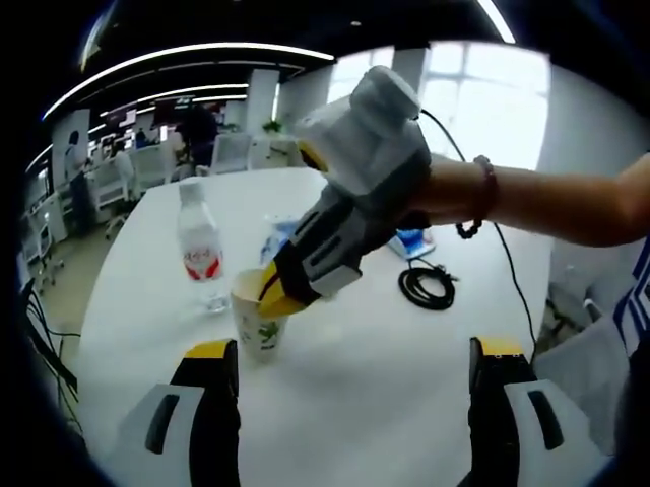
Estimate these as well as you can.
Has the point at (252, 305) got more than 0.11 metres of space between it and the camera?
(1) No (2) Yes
2
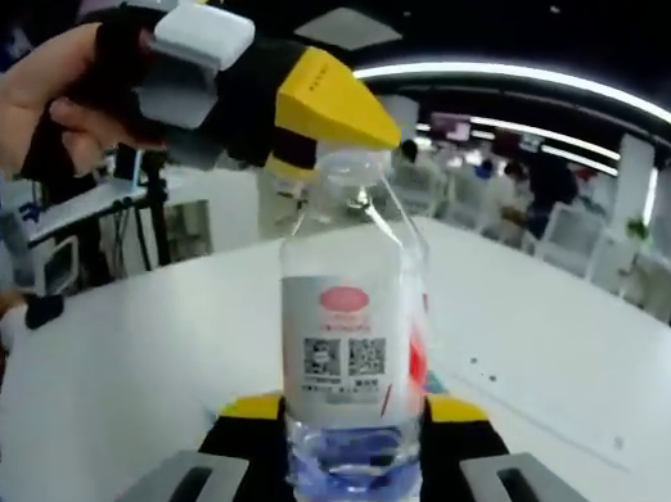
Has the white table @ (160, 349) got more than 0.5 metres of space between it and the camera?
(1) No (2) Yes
1
